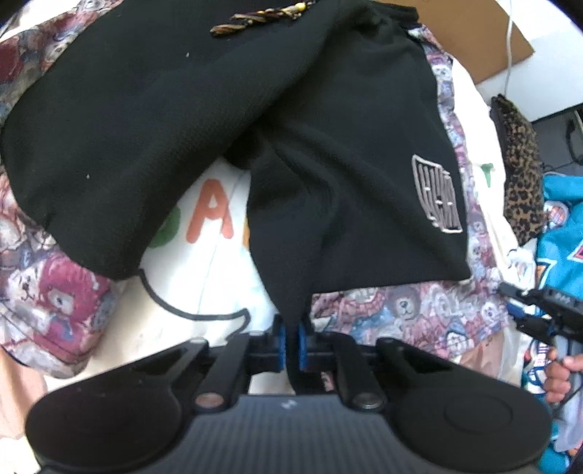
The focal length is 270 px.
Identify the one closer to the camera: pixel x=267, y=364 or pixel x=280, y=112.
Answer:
pixel x=267, y=364
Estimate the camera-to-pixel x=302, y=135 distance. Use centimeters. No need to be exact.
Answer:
17
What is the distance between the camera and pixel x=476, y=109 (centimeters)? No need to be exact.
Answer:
39
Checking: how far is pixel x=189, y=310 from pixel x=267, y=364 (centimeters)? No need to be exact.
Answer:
7
